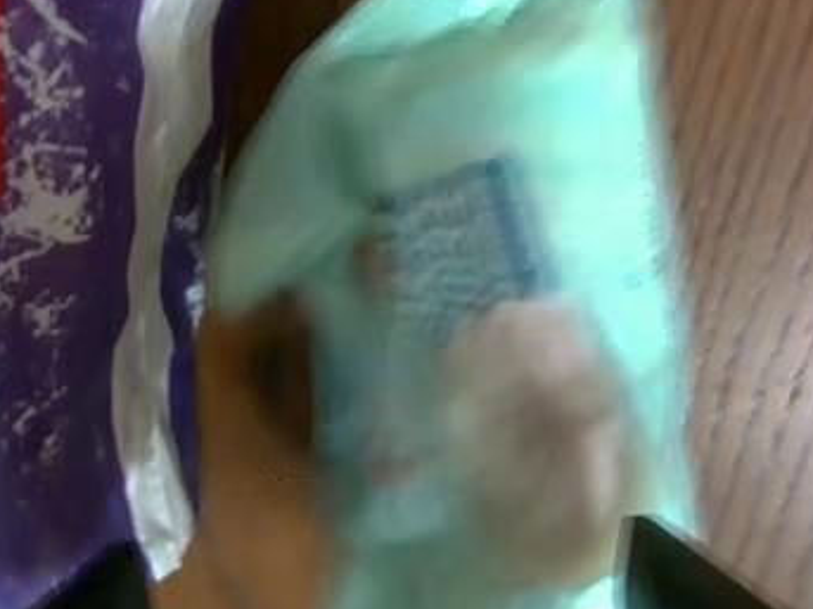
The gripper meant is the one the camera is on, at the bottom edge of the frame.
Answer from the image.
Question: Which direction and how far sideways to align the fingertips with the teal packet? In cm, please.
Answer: right by 1.3 cm

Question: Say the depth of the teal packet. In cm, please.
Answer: 11.7 cm

